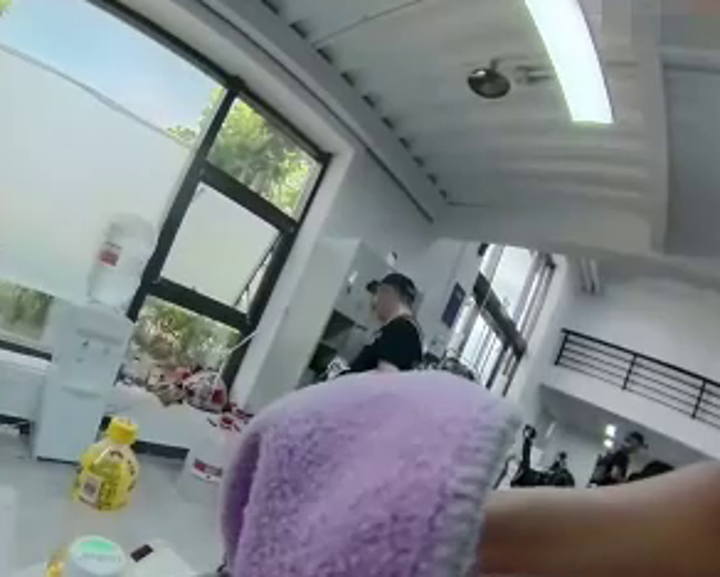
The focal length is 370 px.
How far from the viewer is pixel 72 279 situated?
1877 mm

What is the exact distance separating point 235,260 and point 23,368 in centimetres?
164.8

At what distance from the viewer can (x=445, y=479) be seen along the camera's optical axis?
0.073m

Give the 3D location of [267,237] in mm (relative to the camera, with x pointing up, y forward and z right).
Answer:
(408, 2883, -697)

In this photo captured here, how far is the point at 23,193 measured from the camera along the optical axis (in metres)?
1.620

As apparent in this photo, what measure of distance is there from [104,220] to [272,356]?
1.458 m

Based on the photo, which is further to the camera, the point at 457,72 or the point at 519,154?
the point at 519,154

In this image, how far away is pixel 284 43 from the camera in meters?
2.297

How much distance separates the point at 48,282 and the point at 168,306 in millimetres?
811

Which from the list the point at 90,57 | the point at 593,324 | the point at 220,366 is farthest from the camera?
the point at 593,324

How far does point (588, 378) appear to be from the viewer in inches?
281.75

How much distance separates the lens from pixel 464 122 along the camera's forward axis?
269.8 cm

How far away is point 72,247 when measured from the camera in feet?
6.117

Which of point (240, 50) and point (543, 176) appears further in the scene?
point (543, 176)

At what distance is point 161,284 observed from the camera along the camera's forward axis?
2.245 metres

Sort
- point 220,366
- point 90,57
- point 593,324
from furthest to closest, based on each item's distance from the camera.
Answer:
1. point 593,324
2. point 220,366
3. point 90,57

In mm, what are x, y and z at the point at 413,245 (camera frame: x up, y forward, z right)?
(403, 3648, 493)

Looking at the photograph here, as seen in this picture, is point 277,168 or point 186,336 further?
point 277,168

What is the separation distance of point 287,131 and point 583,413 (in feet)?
25.928

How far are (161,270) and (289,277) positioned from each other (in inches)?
37.29

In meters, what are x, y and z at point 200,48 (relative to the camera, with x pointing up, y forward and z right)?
(1.639, 2.217, -0.921)

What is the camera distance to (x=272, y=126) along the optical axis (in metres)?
2.798

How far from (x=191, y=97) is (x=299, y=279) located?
1.479 meters
